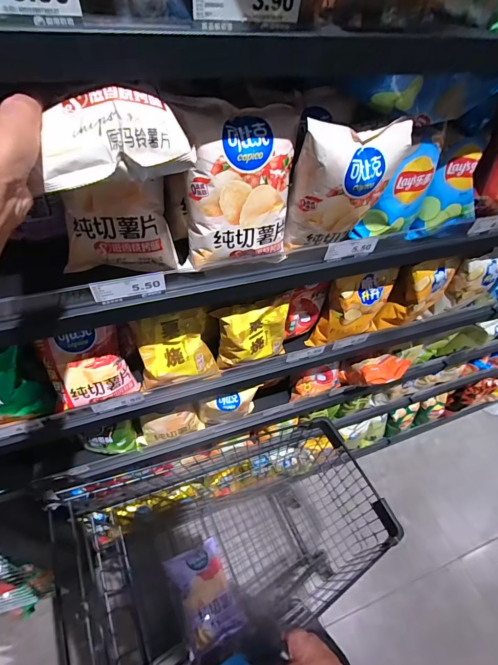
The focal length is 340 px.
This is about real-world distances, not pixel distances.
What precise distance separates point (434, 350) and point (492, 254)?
39.3 cm

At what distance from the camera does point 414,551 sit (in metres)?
1.355

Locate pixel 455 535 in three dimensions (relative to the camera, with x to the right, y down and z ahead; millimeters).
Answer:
(844, 828, 1382)

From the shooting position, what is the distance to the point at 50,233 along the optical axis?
504mm

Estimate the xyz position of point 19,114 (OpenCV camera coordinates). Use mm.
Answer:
(-163, -154, 240)

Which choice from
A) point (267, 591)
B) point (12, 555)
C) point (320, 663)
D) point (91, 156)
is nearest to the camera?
point (91, 156)

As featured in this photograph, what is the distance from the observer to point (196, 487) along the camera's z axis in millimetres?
1156

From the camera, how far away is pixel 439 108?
431 millimetres

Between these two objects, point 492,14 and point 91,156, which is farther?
point 492,14

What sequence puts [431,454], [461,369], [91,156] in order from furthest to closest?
1. [431,454]
2. [461,369]
3. [91,156]

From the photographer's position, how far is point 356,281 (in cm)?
63.8

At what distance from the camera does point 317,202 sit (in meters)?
0.425

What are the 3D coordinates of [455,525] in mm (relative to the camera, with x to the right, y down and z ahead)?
(856, 800, 1406)

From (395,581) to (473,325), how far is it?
102.1cm

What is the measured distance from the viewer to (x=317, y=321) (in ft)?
2.444

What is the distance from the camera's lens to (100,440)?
30.06 inches

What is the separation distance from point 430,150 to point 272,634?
75.3cm

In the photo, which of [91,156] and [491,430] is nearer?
[91,156]

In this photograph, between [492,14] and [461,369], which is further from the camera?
[461,369]

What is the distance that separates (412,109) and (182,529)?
118.1cm

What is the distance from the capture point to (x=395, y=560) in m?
1.326

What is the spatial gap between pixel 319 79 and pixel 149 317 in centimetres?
40.9

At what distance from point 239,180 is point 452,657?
1649mm
